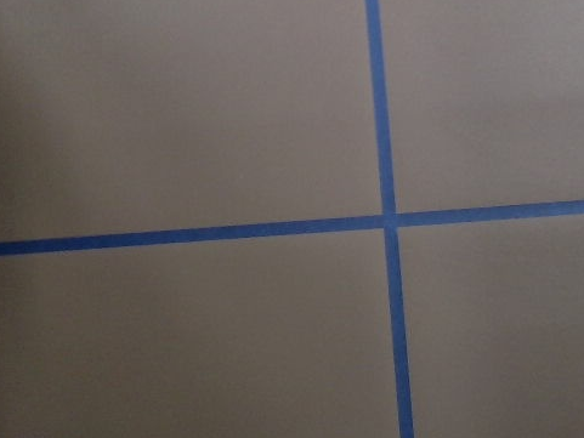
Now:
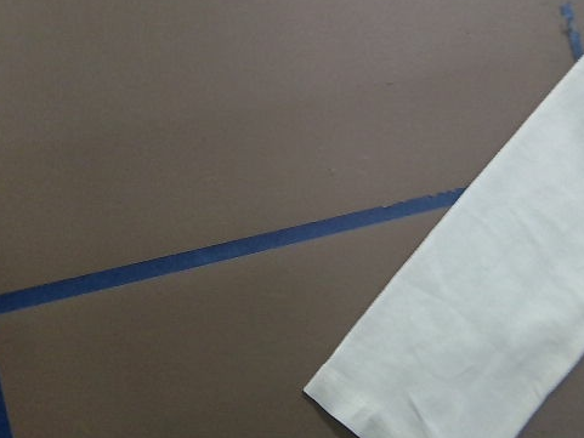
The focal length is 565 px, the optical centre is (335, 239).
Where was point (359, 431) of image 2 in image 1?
out of view
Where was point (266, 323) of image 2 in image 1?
out of view
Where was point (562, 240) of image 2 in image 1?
out of view
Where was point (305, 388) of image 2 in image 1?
out of view
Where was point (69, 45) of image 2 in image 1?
[479, 32]
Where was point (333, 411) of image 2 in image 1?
out of view
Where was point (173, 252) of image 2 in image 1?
[533, 201]
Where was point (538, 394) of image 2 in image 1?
out of view
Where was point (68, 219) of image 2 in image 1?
[462, 164]
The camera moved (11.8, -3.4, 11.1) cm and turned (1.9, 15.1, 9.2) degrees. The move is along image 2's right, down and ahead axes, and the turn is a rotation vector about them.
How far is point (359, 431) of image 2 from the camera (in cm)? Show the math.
Same point in image 1: out of view, so can't triangulate
Depth by eye ≈ 32.8 cm
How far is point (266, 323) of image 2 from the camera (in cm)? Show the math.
Same point in image 1: out of view, so can't triangulate
Depth by eye ≈ 32.4 cm
